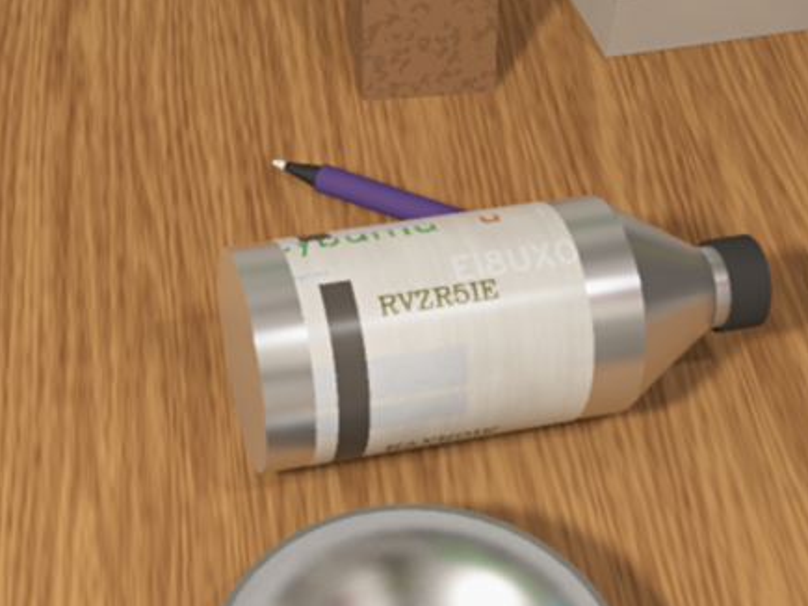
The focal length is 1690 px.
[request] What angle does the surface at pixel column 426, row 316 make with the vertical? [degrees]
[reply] 55
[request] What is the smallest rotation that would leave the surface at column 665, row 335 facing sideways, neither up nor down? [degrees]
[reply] 18
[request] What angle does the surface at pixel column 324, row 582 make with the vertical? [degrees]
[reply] 44
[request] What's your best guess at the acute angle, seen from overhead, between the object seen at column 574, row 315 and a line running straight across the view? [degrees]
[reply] 16
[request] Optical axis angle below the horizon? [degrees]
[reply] 45
